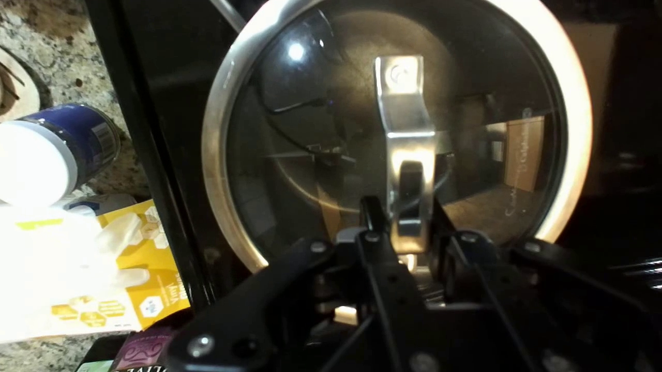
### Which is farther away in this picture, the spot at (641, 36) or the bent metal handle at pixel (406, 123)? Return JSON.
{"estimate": "spot at (641, 36)"}

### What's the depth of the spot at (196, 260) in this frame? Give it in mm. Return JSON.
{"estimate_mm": 339}

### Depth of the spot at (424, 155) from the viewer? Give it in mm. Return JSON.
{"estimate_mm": 139}

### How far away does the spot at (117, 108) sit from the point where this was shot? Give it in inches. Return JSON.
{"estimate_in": 13.4}

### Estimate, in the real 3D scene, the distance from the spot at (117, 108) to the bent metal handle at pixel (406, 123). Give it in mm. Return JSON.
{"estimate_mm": 301}

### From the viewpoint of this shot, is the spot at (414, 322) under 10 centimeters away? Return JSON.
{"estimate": true}

